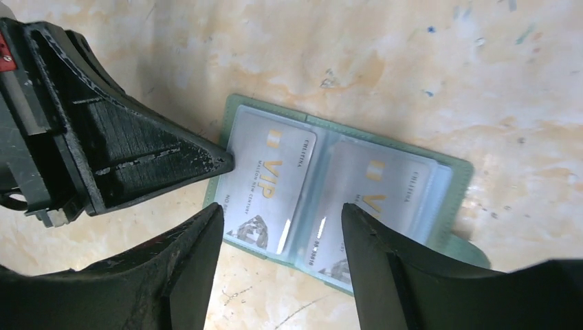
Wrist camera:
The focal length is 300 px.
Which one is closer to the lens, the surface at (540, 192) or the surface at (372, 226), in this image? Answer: The surface at (372, 226).
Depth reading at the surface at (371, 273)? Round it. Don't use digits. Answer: Four inches.
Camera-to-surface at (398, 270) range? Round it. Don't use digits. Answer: Three inches.
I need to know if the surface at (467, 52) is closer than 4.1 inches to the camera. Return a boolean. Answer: False
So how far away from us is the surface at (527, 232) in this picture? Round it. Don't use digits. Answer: Six inches.
